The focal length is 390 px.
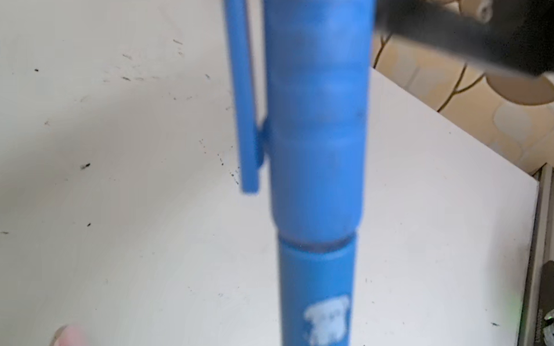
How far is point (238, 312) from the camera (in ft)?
1.03

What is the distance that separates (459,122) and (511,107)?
0.08 m

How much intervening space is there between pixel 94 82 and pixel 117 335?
25.9 cm

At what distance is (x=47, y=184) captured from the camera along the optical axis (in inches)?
13.58

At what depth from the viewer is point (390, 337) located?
1.095ft

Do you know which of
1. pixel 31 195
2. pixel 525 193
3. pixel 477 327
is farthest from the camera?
pixel 525 193

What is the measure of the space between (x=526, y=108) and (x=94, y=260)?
613 mm

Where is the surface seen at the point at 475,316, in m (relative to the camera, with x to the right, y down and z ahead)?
(0.201, 0.136, 0.371)

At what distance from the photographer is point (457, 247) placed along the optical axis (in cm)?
42.3

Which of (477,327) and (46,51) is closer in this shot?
(477,327)

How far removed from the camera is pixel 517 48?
0.11m

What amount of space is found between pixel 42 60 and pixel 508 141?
65.5 cm

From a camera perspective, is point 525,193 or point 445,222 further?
point 525,193

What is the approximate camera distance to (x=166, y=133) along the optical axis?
16.29 inches

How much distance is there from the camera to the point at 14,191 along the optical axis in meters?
0.33

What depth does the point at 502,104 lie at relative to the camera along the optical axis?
0.59 metres

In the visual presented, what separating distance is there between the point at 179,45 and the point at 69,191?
242 millimetres

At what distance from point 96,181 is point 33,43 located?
0.624 ft

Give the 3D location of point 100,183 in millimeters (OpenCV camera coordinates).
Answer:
(-152, 9, 357)

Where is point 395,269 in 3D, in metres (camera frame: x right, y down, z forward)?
(0.120, 0.091, 0.380)

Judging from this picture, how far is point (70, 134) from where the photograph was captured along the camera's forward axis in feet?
1.25

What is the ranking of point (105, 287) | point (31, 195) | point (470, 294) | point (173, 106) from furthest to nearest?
1. point (173, 106)
2. point (470, 294)
3. point (31, 195)
4. point (105, 287)

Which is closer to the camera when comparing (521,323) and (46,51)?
(521,323)
